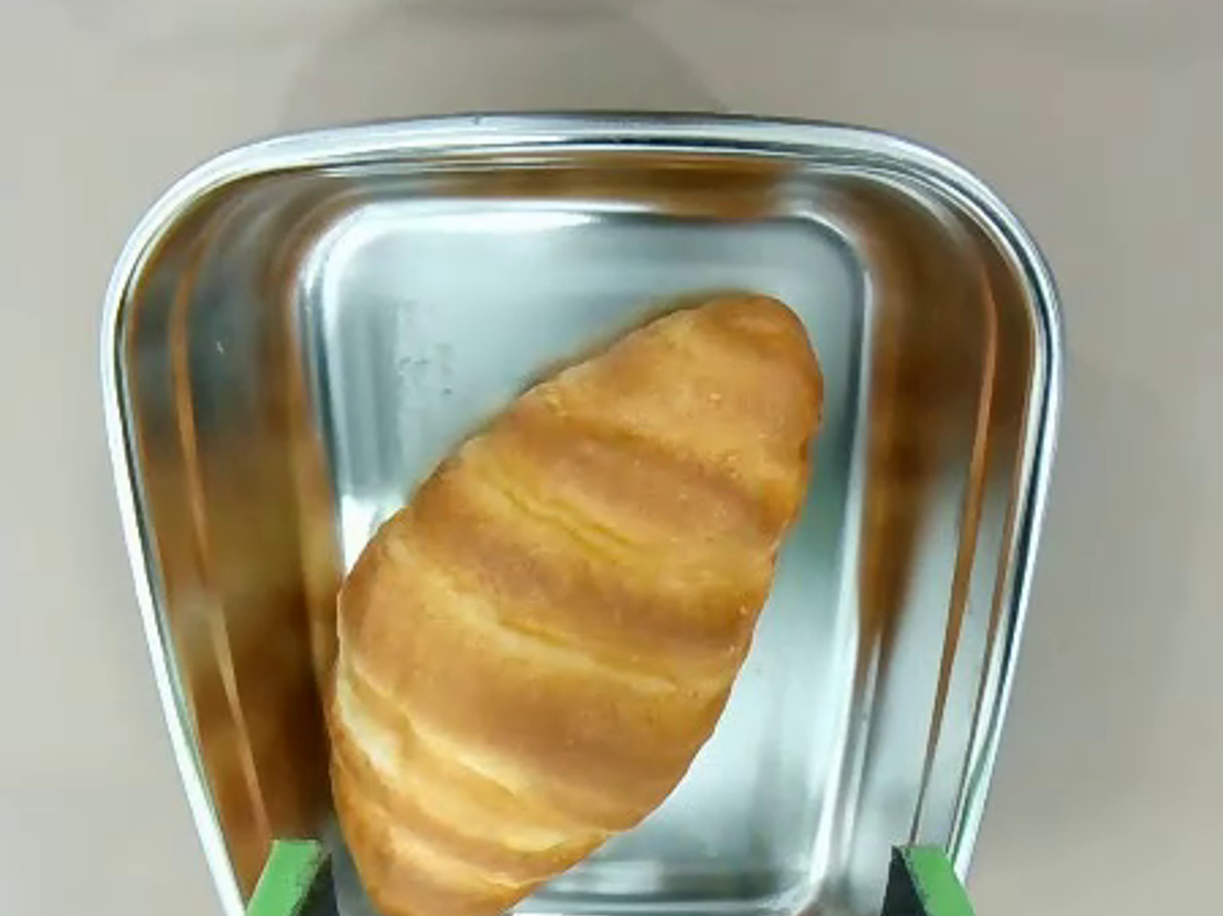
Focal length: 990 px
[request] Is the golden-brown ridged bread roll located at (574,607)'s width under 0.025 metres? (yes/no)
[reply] No
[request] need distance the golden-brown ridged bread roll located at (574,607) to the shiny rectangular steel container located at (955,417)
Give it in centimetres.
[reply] Approximately 6.2 centimetres.
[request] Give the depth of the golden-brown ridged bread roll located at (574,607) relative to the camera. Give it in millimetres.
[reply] Approximately 138 millimetres.
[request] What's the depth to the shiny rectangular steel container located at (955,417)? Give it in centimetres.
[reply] 13.8 centimetres from the camera.
